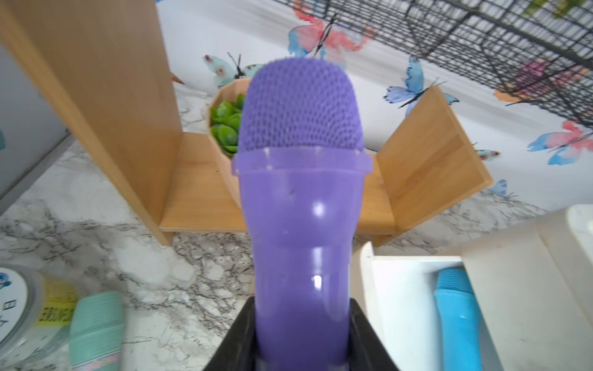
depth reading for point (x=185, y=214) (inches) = 10.7
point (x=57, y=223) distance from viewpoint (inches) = 11.7
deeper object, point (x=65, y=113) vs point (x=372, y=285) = point (x=372, y=285)
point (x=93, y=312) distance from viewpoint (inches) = 8.9
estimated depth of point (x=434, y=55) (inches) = 13.7
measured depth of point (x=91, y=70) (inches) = 5.0
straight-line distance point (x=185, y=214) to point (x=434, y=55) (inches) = 17.7
